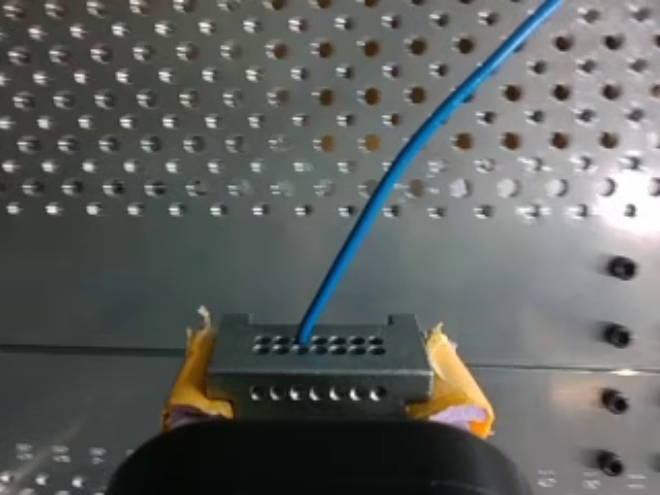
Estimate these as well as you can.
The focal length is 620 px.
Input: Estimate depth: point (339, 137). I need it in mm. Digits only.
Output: 278
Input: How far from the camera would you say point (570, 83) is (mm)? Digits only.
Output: 267
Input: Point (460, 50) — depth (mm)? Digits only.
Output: 269
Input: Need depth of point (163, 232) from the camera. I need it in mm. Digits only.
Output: 291
